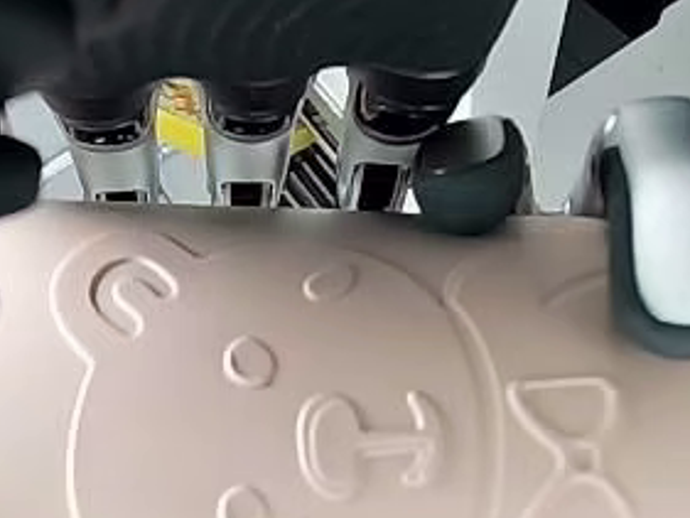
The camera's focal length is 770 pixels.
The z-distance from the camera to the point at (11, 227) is 0.10 m.
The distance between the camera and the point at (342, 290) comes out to 0.10 m.
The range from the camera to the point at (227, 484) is 0.09 m.
